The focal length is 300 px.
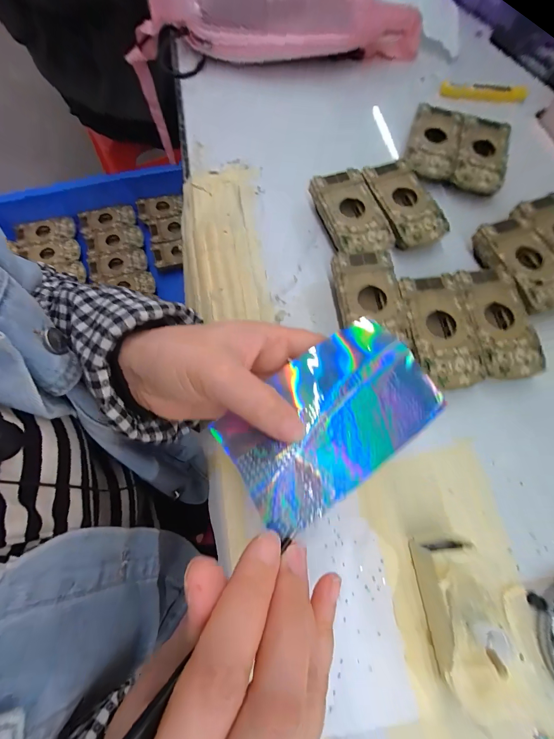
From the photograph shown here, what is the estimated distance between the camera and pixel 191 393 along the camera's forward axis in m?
0.157

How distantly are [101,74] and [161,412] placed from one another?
71.2 cm

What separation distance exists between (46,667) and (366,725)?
181mm

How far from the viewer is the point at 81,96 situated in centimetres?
62.6

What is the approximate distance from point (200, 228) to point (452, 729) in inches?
16.22

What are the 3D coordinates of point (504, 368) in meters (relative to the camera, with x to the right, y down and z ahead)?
(0.177, -0.001, 0.234)

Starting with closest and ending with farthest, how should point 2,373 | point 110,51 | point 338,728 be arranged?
point 2,373, point 338,728, point 110,51

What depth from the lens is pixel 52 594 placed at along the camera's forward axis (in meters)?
0.161

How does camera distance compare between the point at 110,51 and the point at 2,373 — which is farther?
the point at 110,51

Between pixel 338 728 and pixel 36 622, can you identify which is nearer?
pixel 36 622

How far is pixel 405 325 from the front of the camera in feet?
0.784

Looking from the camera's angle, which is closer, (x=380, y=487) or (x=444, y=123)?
(x=380, y=487)

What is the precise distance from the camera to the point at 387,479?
22.4 centimetres

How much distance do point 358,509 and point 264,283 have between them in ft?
0.647

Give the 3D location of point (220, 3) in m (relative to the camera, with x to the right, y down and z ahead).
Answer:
(-0.069, -0.447, 0.370)

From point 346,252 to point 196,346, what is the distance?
6.77 inches

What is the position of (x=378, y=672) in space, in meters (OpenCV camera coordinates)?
(0.063, 0.188, 0.187)

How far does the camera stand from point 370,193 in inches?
11.38

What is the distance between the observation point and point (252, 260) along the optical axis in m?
0.276

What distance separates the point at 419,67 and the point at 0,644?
0.649 m

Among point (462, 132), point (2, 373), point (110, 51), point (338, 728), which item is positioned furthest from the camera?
point (110, 51)

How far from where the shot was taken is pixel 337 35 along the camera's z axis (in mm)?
354

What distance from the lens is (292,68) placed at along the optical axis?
15.14 inches
